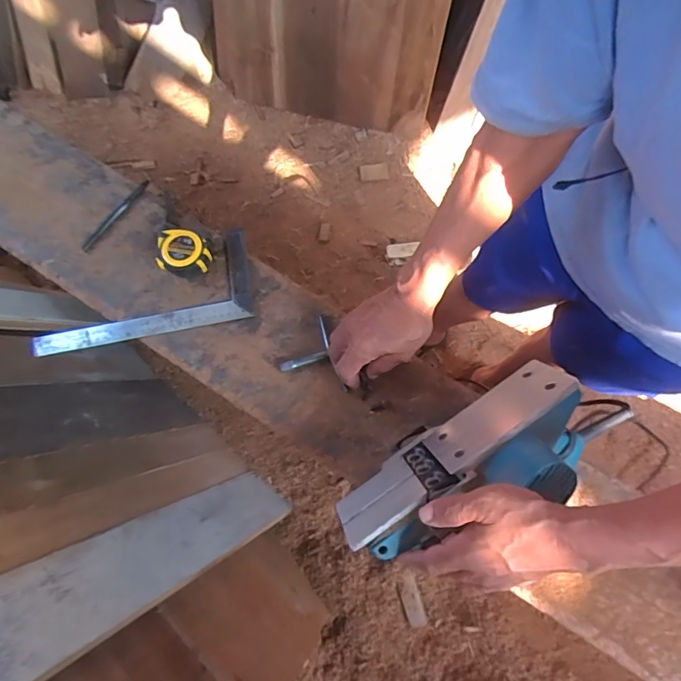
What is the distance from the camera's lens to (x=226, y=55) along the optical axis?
1.394 metres

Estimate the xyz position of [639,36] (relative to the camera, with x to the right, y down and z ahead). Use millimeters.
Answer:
(157, -160, 245)

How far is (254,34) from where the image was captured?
4.336 feet

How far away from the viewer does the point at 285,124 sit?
1451mm

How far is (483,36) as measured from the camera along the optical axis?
118.0 centimetres

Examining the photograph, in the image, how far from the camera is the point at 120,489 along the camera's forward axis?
74.7 centimetres

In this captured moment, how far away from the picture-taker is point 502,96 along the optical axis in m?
0.381

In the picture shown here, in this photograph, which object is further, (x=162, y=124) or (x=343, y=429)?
(x=162, y=124)

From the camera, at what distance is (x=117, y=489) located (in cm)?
74.5

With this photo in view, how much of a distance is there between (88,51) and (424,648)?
1.736 metres

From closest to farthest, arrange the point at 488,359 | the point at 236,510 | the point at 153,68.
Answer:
the point at 236,510
the point at 488,359
the point at 153,68

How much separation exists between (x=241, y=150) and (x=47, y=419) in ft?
3.256

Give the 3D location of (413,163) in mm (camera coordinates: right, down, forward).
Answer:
(216, -527, 1387)

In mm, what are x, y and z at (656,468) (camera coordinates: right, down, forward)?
(808, 327, 1193)

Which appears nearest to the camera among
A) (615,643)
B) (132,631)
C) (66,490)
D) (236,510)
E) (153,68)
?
(615,643)

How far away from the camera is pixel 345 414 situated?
59.4 cm

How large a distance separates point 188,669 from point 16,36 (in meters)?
1.738

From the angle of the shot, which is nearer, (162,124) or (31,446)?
(31,446)

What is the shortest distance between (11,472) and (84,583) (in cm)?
19.9

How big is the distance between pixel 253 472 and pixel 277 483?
6.1 centimetres

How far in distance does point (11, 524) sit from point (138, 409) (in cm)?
39.6

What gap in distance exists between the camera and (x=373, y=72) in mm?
1275
